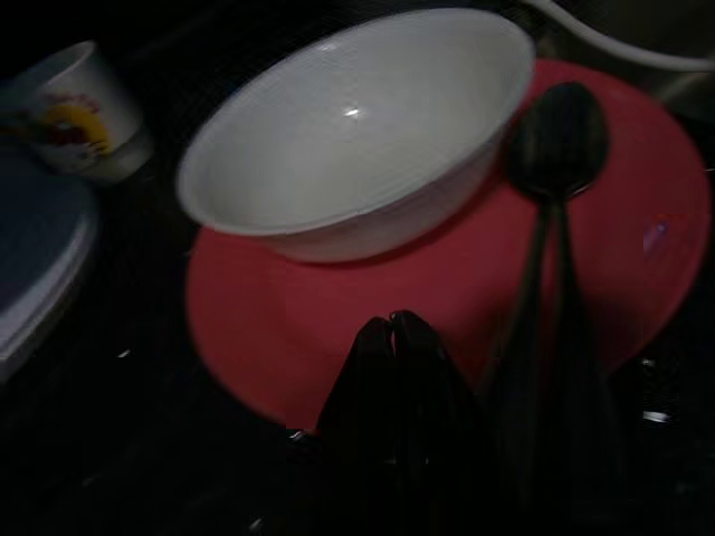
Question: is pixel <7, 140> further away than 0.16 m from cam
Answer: Yes

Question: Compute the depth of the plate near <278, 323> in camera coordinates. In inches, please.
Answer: Its depth is about 7.6 in.

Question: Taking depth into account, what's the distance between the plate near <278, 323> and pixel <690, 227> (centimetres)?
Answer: I get 15.5 cm.

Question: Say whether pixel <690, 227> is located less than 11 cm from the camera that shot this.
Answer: No

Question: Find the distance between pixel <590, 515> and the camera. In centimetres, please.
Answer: Roughly 7.1 cm.

